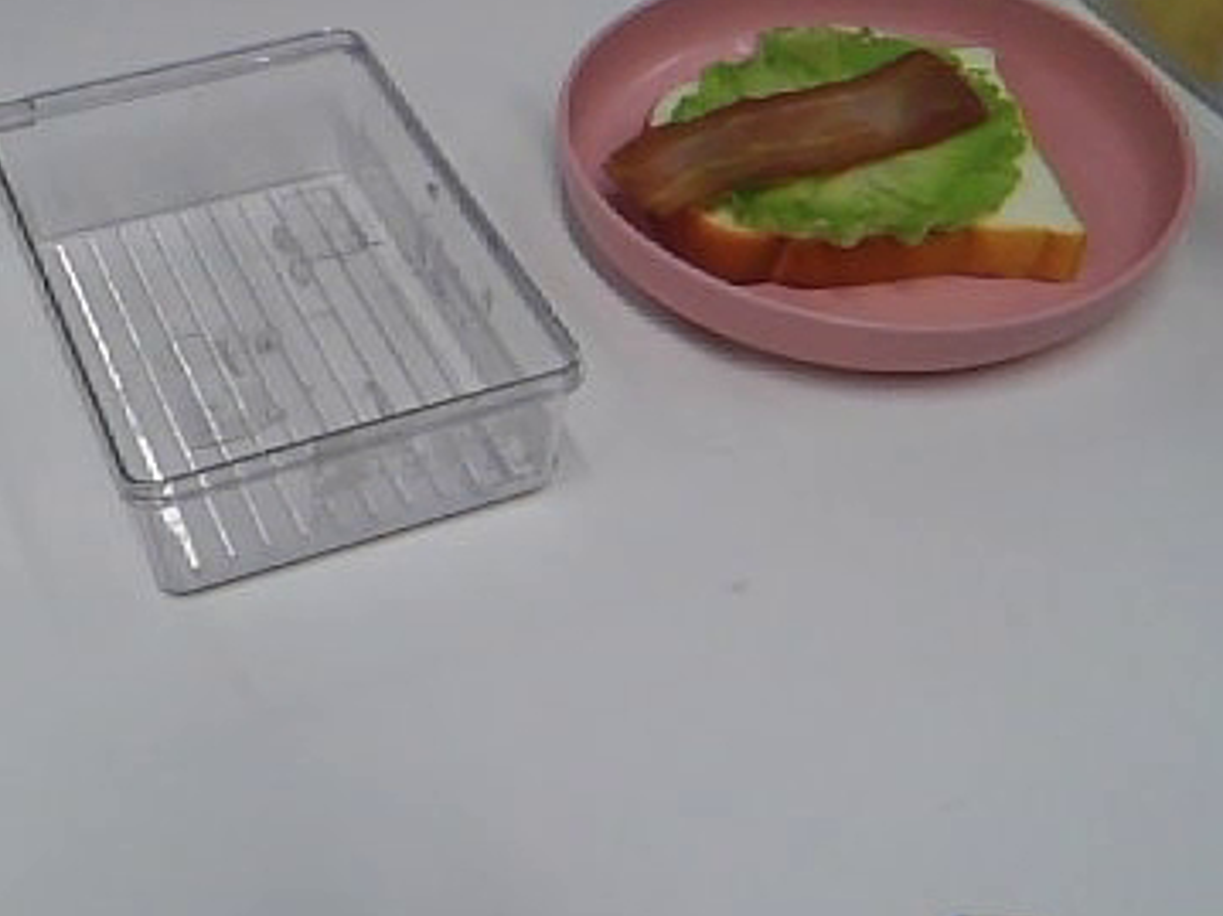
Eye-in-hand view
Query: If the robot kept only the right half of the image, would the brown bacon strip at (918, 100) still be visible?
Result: yes
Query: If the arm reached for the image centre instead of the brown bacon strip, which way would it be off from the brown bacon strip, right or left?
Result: left
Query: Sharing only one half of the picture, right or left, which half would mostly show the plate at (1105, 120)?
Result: right
